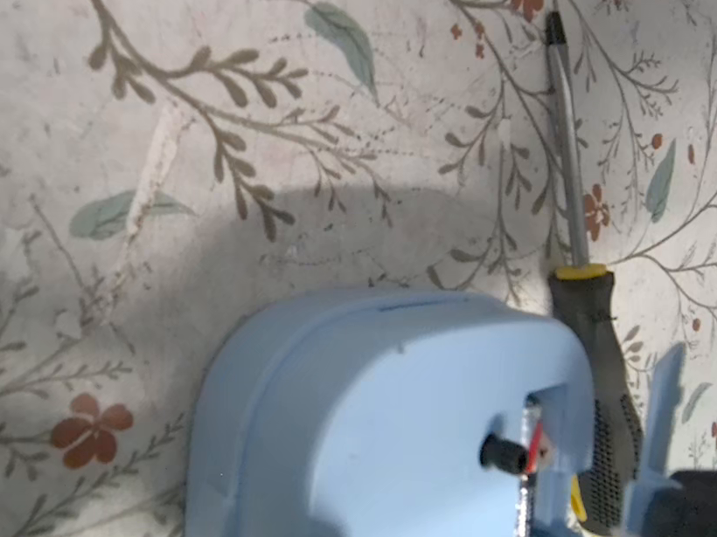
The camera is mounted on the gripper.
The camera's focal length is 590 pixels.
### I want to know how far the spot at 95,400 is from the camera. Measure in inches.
about 4.0in

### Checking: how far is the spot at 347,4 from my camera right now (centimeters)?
about 13.4cm

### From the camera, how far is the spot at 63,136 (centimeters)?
about 9.3cm

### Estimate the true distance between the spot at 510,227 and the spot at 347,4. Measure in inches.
about 3.2in

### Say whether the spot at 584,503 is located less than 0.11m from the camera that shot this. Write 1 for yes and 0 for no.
0

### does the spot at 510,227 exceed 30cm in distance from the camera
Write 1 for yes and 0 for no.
0

